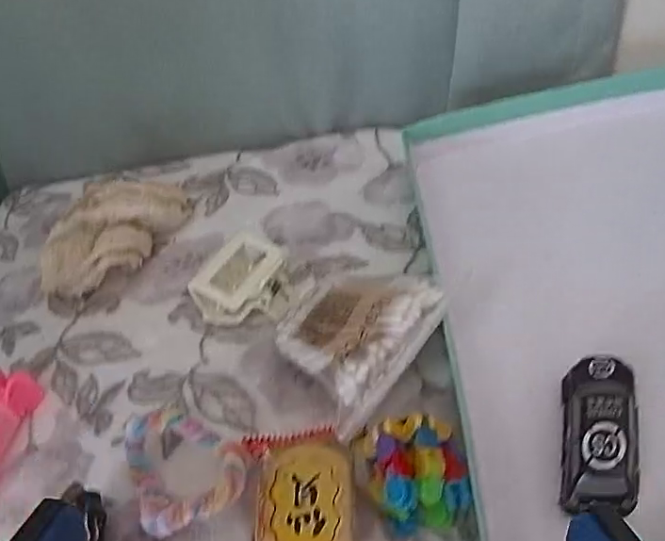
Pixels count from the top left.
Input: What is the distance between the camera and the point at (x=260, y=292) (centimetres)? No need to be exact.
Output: Around 32 centimetres.
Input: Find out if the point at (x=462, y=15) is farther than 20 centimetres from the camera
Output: Yes.
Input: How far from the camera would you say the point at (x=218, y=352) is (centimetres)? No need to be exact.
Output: That's 32 centimetres.
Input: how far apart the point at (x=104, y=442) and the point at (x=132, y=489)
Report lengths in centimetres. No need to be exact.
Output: roughly 4 centimetres
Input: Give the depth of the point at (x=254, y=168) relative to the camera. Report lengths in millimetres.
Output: It's 439 millimetres away.
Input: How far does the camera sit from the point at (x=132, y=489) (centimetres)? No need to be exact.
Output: Around 26 centimetres.
